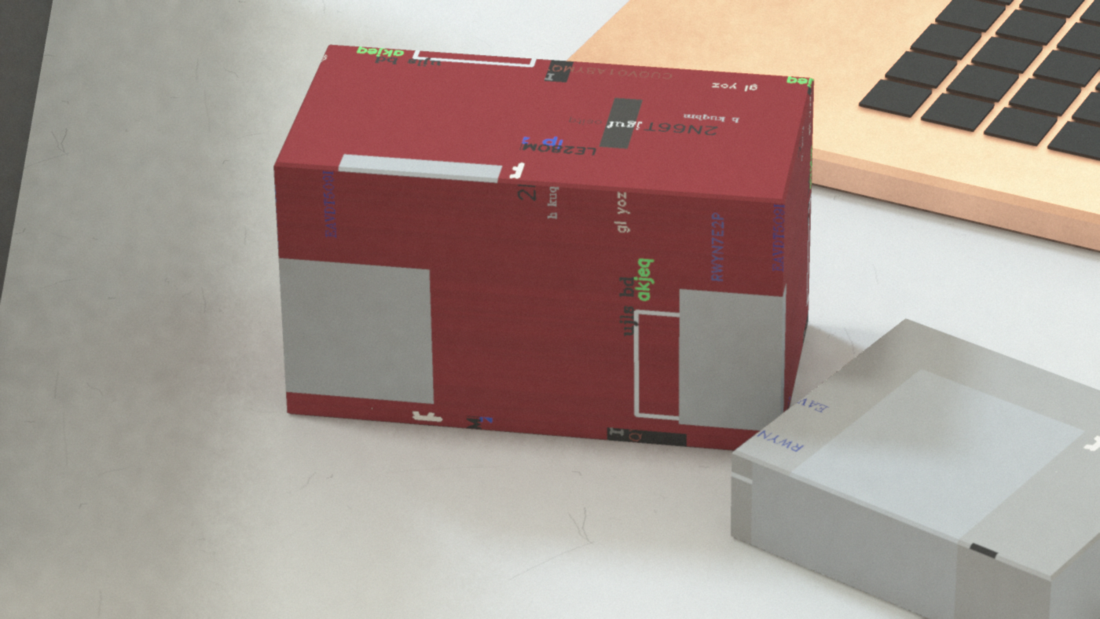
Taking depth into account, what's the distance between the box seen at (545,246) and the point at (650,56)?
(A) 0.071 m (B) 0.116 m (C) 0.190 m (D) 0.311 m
C
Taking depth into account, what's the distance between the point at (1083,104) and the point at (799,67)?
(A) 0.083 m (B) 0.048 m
A
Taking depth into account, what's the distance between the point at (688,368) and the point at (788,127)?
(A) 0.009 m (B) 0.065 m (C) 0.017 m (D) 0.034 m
B
